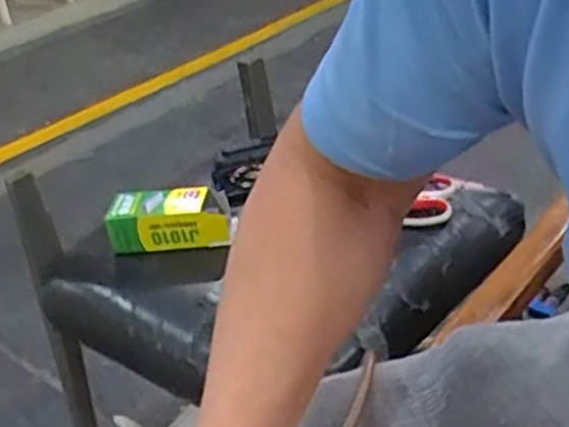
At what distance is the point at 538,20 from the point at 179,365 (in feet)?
1.980

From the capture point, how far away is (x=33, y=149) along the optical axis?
96.85 inches

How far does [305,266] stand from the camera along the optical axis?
1.378ft

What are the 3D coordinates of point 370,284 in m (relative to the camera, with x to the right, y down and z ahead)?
(0.051, 0.042, 0.449)

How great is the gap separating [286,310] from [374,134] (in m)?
0.107

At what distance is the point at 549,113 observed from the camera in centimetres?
29.7

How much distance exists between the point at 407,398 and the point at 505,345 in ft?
0.248

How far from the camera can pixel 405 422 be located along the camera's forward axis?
1.669ft

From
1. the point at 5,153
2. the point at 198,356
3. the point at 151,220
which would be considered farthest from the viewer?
the point at 5,153

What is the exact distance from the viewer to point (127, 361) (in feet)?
2.823

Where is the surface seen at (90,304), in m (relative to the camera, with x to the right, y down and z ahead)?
(-0.232, 0.109, 0.898)

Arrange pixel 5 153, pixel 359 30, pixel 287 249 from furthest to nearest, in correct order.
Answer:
pixel 5 153
pixel 287 249
pixel 359 30

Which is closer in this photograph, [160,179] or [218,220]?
[218,220]

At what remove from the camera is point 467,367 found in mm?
505

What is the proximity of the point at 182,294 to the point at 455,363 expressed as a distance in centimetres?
40.6

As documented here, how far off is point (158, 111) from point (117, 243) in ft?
5.541

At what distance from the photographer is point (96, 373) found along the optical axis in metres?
1.356

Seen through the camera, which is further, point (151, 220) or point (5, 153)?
point (5, 153)

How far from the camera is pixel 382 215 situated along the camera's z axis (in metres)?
0.454

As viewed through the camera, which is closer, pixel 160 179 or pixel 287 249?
pixel 287 249

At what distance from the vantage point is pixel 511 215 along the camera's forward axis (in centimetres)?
92.1

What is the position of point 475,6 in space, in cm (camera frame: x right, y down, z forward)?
(7.5, -8.2, 29.9)

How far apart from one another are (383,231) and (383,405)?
5.54 inches
